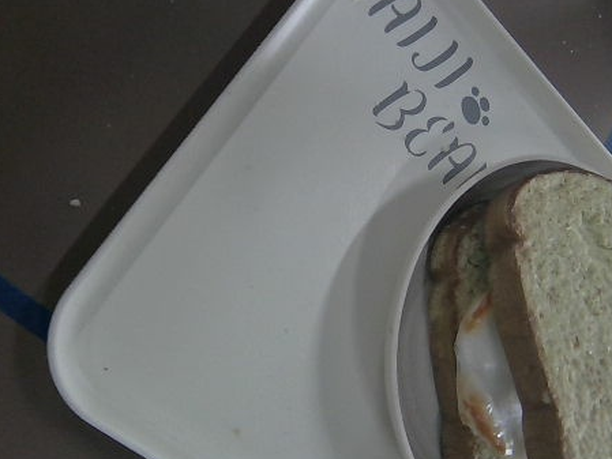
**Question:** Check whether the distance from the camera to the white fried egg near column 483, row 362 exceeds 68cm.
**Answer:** no

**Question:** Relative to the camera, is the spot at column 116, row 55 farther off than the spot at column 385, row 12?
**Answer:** no

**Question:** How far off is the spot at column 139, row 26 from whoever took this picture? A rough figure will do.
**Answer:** 25cm

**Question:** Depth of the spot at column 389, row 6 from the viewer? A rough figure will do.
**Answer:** 31cm

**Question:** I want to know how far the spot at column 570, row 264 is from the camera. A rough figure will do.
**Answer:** 28cm

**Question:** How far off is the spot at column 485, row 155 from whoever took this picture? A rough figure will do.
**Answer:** 34cm

